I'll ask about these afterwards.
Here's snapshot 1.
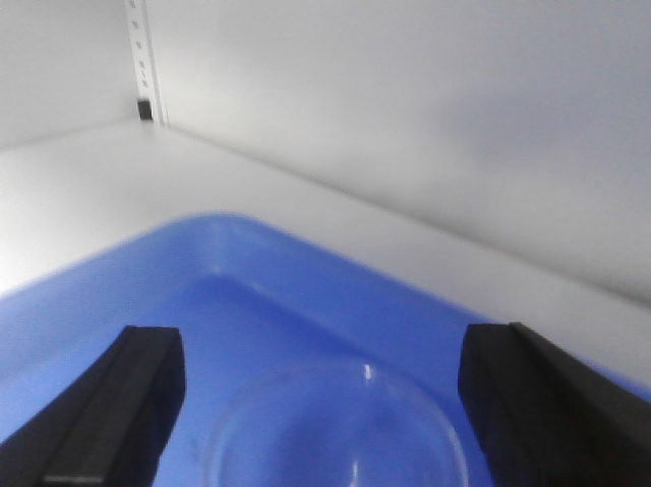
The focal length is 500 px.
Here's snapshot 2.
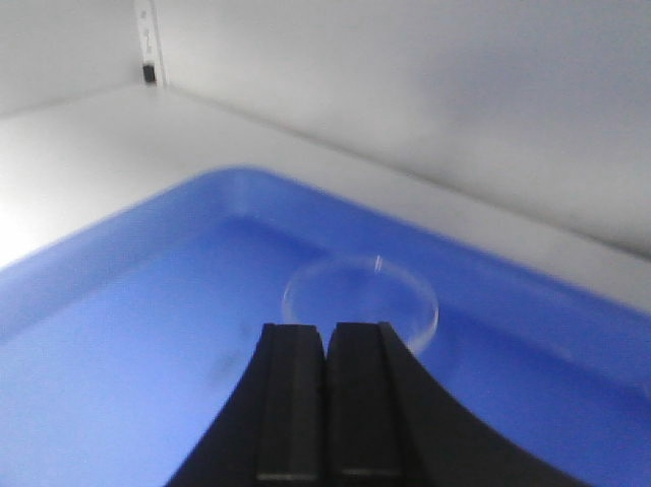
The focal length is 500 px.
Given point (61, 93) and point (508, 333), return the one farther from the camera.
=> point (61, 93)
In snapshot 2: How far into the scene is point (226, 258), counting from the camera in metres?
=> 0.322 m
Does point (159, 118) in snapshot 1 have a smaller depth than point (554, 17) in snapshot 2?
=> no
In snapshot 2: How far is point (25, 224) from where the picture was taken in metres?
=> 0.359 m
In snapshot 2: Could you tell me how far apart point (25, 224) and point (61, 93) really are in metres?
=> 0.243 m
